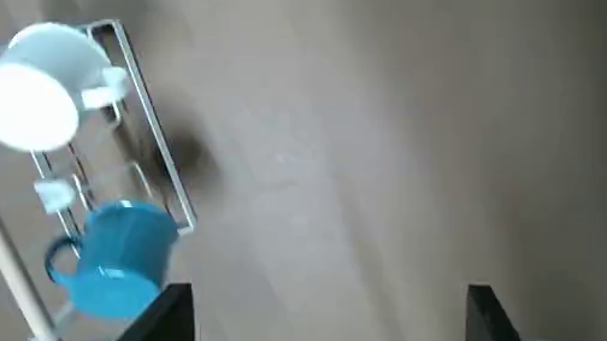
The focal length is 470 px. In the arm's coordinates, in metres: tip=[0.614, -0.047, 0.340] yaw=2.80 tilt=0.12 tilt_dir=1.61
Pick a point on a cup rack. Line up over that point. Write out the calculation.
Cup rack: pixel (107, 31)
Going straight down, the gripper lands at: (339, 112)
Gap right in the image ~ -0.225 m
Gap up in the image ~ 0.084 m
Image right, in the arm's axes = (cos(yaw), sin(yaw)) = (cos(2.80), sin(2.80)) = (-0.942, 0.335)
Image up, in the arm's axes = (-sin(yaw), cos(yaw)) = (-0.335, -0.942)
Move = gap right * image right + gap up * image up = -0.225 * (-0.942, 0.335) + 0.084 * (-0.335, -0.942) = (0.184, -0.155) m
New position = tip + move = (0.614, -0.047) + (0.184, -0.155) = (0.798, -0.202) m
Distance to move = sqrt(0.184**2 + (-0.155)**2) = 0.241 m
Lined up before the move (within 0.02 m)? 0.241 >= 0.02, so no
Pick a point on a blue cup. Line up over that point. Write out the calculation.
Blue cup: pixel (123, 248)
Going straight down, the gripper lands at: (339, 112)
Gap right in the image ~ -0.168 m
Gap up in the image ~ -0.078 m
Image right, in the arm's axes = (cos(yaw), sin(yaw)) = (cos(2.80), sin(2.80)) = (-0.942, 0.335)
Image up, in the arm's axes = (-sin(yaw), cos(yaw)) = (-0.335, -0.942)
Move = gap right * image right + gap up * image up = -0.168 * (-0.942, 0.335) + (-0.078) * (-0.335, -0.942) = (0.184, 0.017) m
New position = tip + move = (0.614, -0.047) + (0.184, 0.017) = (0.798, -0.030) m
Distance to move = sqrt(0.184**2 + 0.017**2) = 0.185 m
Lined up before the move (within 0.02 m)? 0.185 >= 0.02, so no
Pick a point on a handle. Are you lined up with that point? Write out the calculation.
Handle: pixel (112, 89)
Going straight down, the gripper lands at: (339, 112)
Gap right in the image ~ -0.163 m
Gap up in the image ~ 0.044 m
Image right, in the arm's axes = (cos(yaw), sin(yaw)) = (cos(2.80), sin(2.80)) = (-0.942, 0.335)
Image up, in the arm's axes = (-sin(yaw), cos(yaw)) = (-0.335, -0.942)
Move = gap right * image right + gap up * image up = -0.163 * (-0.942, 0.335) + 0.044 * (-0.335, -0.942) = (0.139, -0.096) m
New position = tip + move = (0.614, -0.047) + (0.139, -0.096) = (0.753, -0.143) m
Distance to move = sqrt(0.139**2 + (-0.096)**2) = 0.169 m
Lined up (within 0.02 m)? 0.169 >= 0.02, so no
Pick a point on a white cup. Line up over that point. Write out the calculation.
White cup: pixel (54, 75)
Going straight down, the gripper lands at: (339, 112)
Gap right in the image ~ -0.191 m
Gap up in the image ~ 0.056 m
Image right, in the arm's axes = (cos(yaw), sin(yaw)) = (cos(2.80), sin(2.80)) = (-0.942, 0.335)
Image up, in the arm's axes = (-sin(yaw), cos(yaw)) = (-0.335, -0.942)
Move = gap right * image right + gap up * image up = -0.191 * (-0.942, 0.335) + 0.056 * (-0.335, -0.942) = (0.161, -0.117) m
New position = tip + move = (0.614, -0.047) + (0.161, -0.117) = (0.775, -0.164) m
Distance to move = sqrt(0.161**2 + (-0.117)**2) = 0.199 m
Lined up before the move (within 0.02 m)? 0.199 >= 0.02, so no
